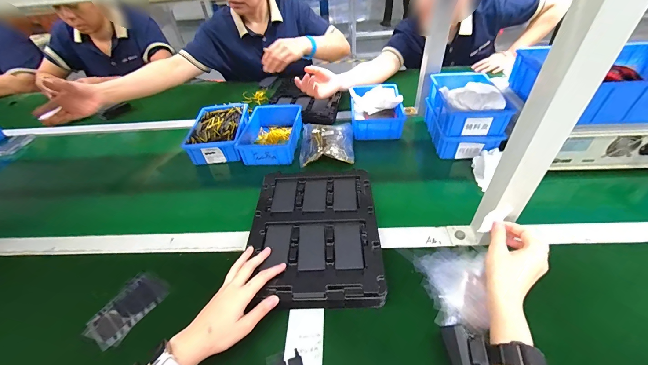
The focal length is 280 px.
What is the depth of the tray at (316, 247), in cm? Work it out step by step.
Endpoints: (246, 243), (380, 242)
Actual span ≈ 24.3 cm
Span in the image = √((380 - 246)² + (243 - 242)²) = 134 px
Depth = focal length × actual span / span in the image = 280 × 24.3 / 134 = 50.8 cm
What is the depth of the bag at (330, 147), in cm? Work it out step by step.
Endpoints: (299, 152), (354, 152)
Actual span ≈ 13.9 cm
Span in the image = 354 - 299 = 55 px
Depth = focal length × actual span / span in the image = 280 × 13.9 / 55 = 70.8 cm
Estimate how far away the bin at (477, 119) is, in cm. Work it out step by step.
Endpoints: (431, 105), (514, 105)
Actual span ≈ 20.0 cm
Span in the image = 514 - 431 = 83 px
Depth = focal length × actual span / span in the image = 280 × 20.0 / 83 = 67.5 cm
